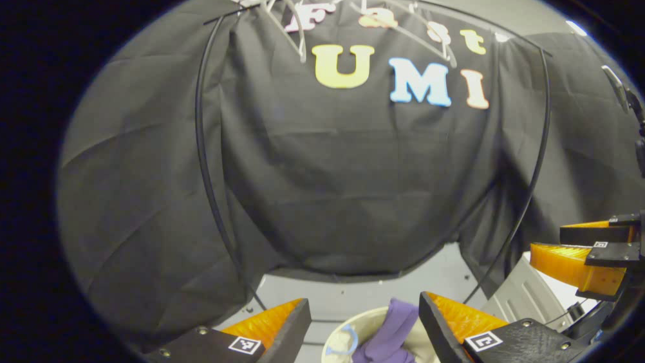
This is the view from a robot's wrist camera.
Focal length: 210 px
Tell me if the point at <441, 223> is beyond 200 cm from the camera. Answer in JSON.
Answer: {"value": false}
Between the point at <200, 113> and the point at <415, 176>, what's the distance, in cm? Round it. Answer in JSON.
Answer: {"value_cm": 98}
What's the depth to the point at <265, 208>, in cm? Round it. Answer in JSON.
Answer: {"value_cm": 106}
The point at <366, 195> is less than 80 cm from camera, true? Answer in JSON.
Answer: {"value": false}
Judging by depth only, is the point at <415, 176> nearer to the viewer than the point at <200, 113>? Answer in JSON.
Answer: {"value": false}
